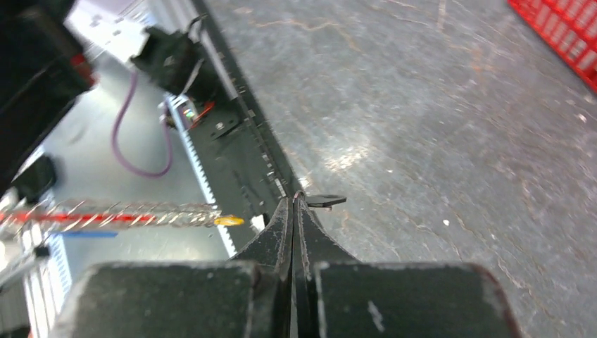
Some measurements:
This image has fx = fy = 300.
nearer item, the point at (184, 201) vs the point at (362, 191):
The point at (362, 191)
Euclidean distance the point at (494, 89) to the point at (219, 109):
0.424 meters
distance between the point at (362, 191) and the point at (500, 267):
0.192 meters
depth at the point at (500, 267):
0.368 meters
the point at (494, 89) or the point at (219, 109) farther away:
The point at (219, 109)
